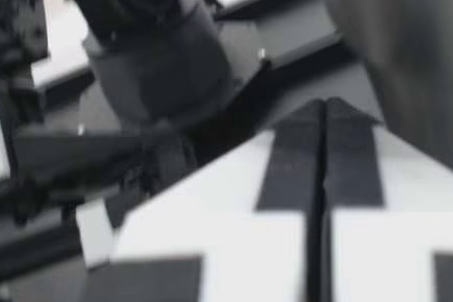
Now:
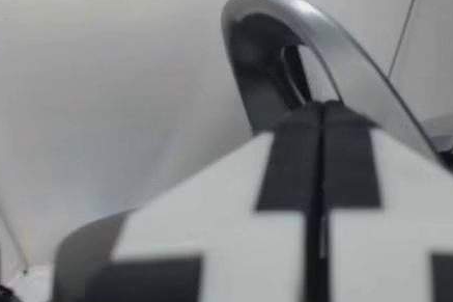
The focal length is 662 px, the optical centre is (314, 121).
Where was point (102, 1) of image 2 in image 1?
out of view
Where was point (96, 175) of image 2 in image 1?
out of view
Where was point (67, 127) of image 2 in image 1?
out of view
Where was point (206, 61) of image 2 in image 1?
out of view
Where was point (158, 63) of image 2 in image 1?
out of view
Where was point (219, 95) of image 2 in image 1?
out of view
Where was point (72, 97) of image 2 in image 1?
out of view
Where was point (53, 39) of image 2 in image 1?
out of view
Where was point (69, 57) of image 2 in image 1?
out of view
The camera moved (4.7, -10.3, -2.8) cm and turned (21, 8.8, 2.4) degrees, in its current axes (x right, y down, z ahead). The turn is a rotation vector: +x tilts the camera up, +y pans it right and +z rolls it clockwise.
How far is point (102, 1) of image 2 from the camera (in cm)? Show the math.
Match in image 1: out of view, so can't triangulate
Estimated depth ≈ 85.0 cm
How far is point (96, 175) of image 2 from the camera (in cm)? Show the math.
Match in image 1: out of view, so can't triangulate
Estimated depth ≈ 90.9 cm
